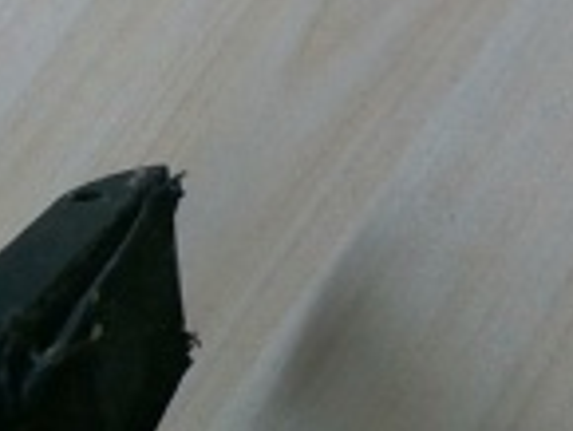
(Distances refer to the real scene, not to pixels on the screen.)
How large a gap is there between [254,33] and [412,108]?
0.030m

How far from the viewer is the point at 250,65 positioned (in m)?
0.137

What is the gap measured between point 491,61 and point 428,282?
33mm

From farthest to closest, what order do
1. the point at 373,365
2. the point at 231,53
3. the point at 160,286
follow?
1. the point at 231,53
2. the point at 373,365
3. the point at 160,286

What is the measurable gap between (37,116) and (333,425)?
2.89 inches

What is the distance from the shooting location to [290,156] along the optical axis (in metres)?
0.130

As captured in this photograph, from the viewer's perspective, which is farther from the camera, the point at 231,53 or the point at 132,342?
the point at 231,53

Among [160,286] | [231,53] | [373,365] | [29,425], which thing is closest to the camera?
[29,425]

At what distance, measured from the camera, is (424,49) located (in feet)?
0.411

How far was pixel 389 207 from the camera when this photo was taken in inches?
4.79

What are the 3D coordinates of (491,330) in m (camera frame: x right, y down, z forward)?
(0.027, 0.015, 0.112)

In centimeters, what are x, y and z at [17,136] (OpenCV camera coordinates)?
(-4.4, -1.4, 15.1)

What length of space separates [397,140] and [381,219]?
0.012 metres

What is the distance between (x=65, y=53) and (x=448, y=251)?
0.251ft

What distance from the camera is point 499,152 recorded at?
11.7 centimetres

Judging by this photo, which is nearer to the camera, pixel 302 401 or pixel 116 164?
pixel 302 401

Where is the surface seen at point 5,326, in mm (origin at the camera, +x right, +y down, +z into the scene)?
(-21, 8, 70)

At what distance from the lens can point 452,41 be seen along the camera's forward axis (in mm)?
124

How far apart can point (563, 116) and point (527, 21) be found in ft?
0.052

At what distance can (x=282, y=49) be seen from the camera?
0.135m

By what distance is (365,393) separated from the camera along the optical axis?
0.384ft

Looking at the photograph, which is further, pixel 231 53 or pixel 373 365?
pixel 231 53

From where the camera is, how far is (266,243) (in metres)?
0.128
